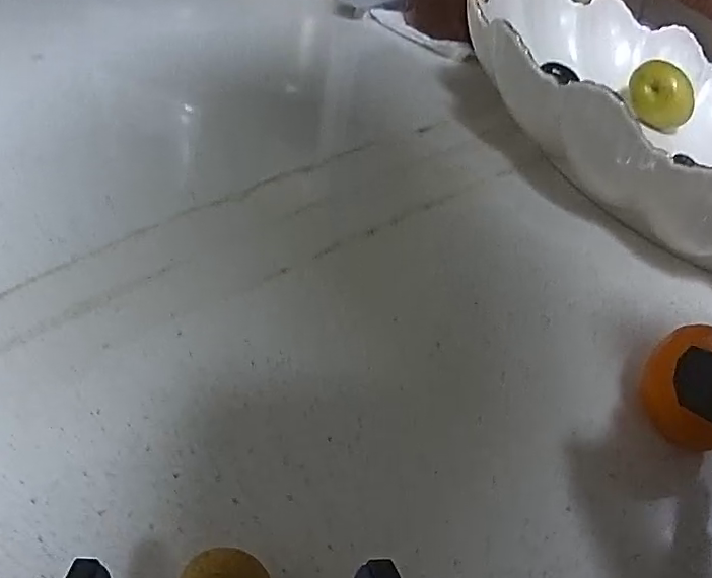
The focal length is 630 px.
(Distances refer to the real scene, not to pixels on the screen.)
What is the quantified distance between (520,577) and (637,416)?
0.276ft

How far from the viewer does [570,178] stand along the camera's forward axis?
0.305 meters

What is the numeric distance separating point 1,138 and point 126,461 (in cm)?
20.2

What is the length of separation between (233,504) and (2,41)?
38.3 cm

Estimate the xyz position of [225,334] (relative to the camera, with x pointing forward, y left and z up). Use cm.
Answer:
(19.6, 4.2, -1.4)

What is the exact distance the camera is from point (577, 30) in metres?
0.407

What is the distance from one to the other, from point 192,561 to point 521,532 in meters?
0.093

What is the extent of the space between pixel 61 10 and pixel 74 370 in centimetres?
37.3

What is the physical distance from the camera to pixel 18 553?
130 millimetres

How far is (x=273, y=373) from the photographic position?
188 millimetres

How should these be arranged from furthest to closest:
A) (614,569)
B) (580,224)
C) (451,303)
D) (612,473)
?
(580,224) > (451,303) > (612,473) > (614,569)

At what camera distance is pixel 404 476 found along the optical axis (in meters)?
0.170

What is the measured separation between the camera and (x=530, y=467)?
7.12 inches

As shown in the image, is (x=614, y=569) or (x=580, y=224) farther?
(x=580, y=224)

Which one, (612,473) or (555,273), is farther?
(555,273)

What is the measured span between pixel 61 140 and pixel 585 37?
1.164 feet

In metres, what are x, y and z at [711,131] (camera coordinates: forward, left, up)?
(0.402, -0.268, 0.128)

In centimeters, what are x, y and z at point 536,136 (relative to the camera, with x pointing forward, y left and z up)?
(30.1, -9.2, 7.9)

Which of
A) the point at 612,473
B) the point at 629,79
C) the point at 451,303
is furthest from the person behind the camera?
the point at 629,79

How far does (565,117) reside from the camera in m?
0.262

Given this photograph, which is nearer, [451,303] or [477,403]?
[477,403]

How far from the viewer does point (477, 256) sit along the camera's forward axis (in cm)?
25.1

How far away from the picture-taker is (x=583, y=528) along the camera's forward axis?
16.8 cm
